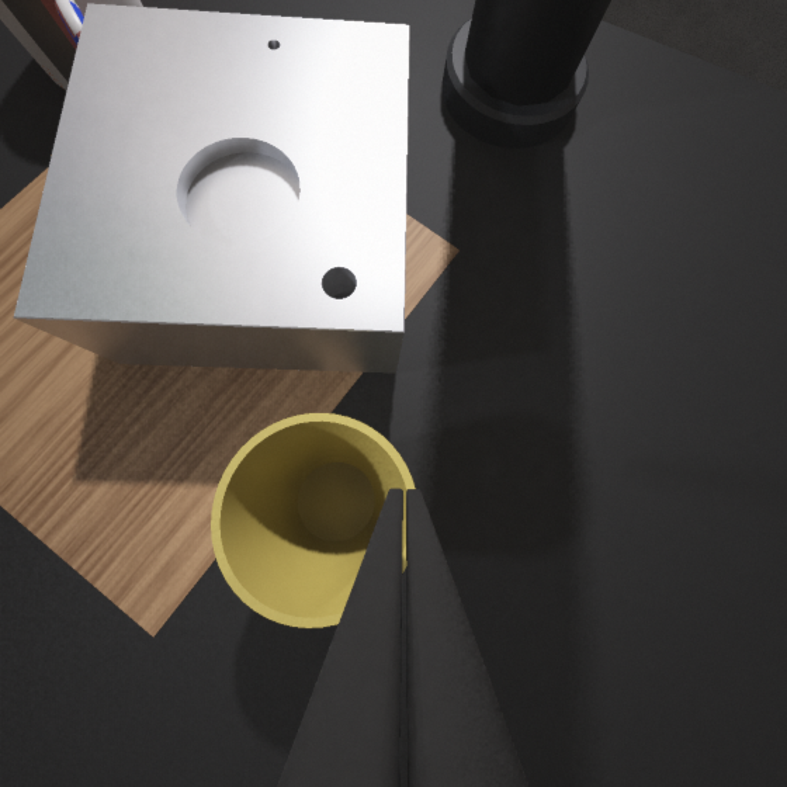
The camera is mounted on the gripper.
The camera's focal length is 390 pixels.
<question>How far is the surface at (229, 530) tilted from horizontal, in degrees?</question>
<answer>81</answer>
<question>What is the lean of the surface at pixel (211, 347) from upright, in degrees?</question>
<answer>0</answer>
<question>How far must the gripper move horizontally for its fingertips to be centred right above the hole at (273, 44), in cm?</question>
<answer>21</answer>
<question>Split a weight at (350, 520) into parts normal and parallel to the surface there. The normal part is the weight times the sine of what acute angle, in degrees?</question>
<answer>90</answer>
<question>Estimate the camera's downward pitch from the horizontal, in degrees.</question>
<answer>78</answer>
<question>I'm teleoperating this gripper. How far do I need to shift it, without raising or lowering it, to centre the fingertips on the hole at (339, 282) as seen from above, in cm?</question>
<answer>9</answer>
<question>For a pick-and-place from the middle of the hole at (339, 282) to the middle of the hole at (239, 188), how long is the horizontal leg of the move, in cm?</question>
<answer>6</answer>
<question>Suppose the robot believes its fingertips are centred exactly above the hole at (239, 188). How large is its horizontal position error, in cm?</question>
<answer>14</answer>
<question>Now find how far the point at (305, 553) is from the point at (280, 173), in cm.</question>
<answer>17</answer>
